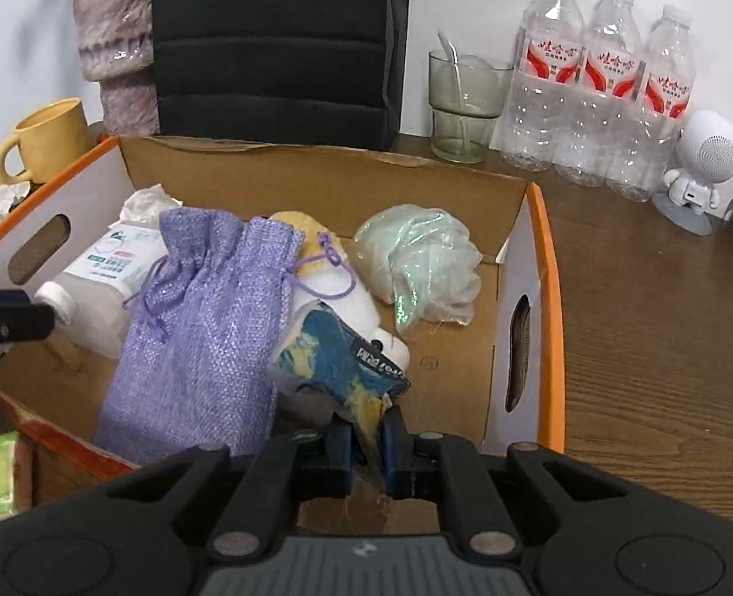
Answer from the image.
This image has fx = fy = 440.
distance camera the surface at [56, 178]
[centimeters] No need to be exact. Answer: 25 cm.
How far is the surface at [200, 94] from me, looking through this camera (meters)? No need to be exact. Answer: 0.40 m.
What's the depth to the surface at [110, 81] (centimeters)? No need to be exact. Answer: 41 cm.
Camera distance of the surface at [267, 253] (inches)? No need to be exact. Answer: 8 in.
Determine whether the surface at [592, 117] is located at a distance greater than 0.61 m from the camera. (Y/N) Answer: N.
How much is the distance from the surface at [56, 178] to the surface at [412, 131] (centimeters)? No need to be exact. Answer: 38 cm.
